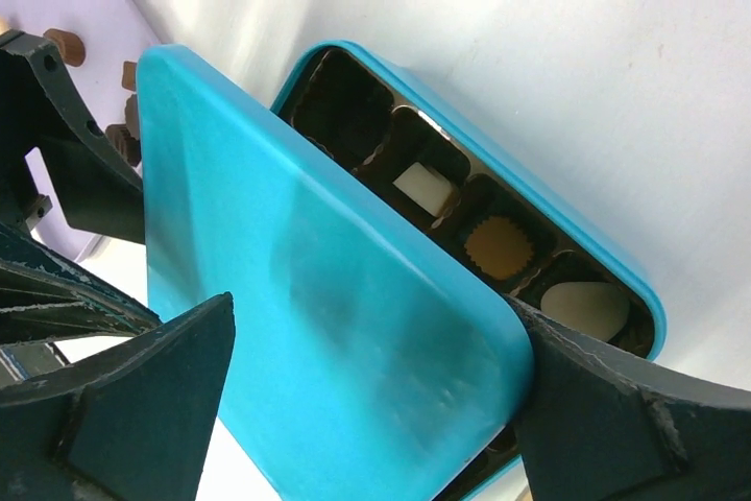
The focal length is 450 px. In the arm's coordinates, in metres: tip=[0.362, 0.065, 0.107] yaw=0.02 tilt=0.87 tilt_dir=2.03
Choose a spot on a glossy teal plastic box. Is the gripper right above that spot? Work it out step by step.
Glossy teal plastic box: pixel (379, 378)
Where the gripper would land: (361, 302)
Offset right in the picture ≈ 0.013 m
Offset up in the picture ≈ -0.019 m
Picture right, in the arm's axes = (cos(yaw), sin(yaw)) = (cos(0.02), sin(0.02)) = (1.000, 0.020)
Picture up, in the arm's axes = (-sin(yaw), cos(yaw)) = (-0.020, 1.000)
Move = offset right × picture right + offset up × picture up = 0.013 × (1.000, 0.020) + (-0.019) × (-0.020, 1.000) = (0.013, -0.019) m
Target = tip + move = (0.362, 0.065) + (0.013, -0.019) = (0.375, 0.046) m
Length of the move = √(0.013² + (-0.019)²) = 0.023 m
Lined up (within 0.02 m)? 0.023 ≥ 0.02, so no
